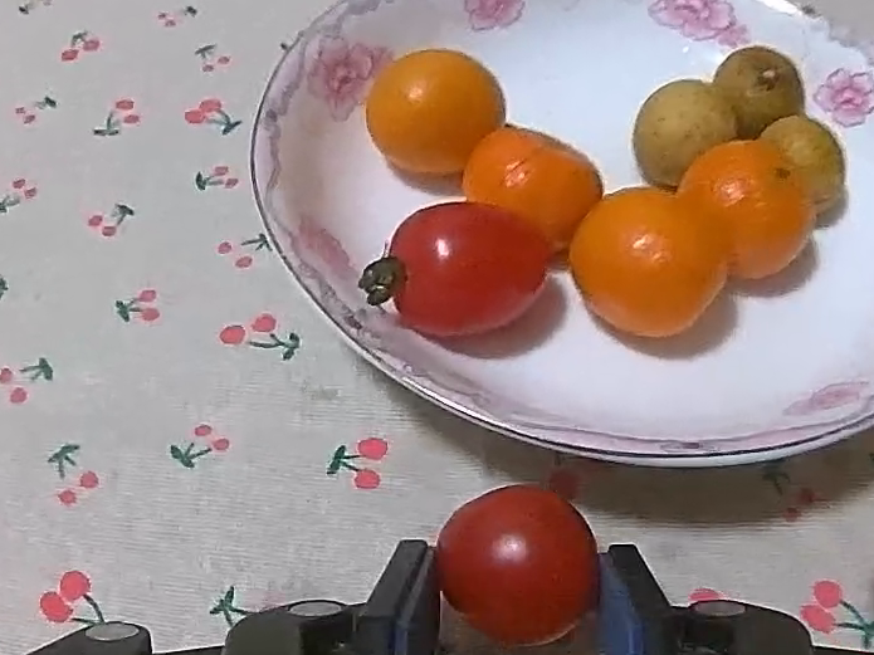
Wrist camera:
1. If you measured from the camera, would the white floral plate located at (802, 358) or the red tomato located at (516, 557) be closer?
That would be the red tomato.
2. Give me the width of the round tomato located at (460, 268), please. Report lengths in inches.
I'd estimate 1.3 in.
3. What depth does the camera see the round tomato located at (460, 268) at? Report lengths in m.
Close to 0.196 m.
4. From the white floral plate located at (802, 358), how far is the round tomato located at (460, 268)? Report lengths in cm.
Around 8.7 cm.
